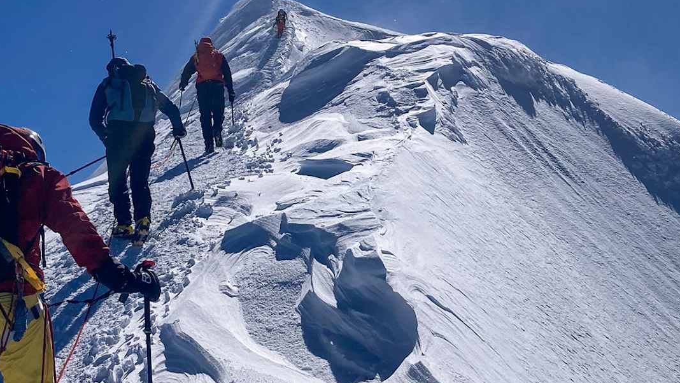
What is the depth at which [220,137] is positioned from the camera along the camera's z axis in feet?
37.7

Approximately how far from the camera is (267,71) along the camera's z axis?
16.8 meters

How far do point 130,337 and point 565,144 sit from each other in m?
10.5

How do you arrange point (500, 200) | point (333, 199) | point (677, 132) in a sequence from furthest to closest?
point (677, 132)
point (500, 200)
point (333, 199)

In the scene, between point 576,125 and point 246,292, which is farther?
point 576,125

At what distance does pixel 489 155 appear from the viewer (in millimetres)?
10750

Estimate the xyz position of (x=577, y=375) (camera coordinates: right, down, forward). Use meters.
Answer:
(2.34, 1.83, 6.04)

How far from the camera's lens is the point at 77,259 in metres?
3.07

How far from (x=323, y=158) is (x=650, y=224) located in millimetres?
7244

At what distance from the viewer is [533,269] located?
311 inches

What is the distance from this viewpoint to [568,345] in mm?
6577

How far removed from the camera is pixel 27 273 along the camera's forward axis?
10.1ft

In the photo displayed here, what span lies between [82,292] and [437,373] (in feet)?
13.2

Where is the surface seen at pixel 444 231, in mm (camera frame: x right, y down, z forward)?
(1230, 478, 7179)

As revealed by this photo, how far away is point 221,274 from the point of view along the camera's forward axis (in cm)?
601

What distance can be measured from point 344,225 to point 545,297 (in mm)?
2734

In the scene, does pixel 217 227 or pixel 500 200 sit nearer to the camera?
pixel 217 227

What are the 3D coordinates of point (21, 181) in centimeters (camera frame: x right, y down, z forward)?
(-171, -5, 310)

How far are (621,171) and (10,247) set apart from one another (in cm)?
1289

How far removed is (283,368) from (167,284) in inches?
75.6

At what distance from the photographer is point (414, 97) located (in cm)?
1110

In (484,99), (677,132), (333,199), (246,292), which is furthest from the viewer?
(677,132)
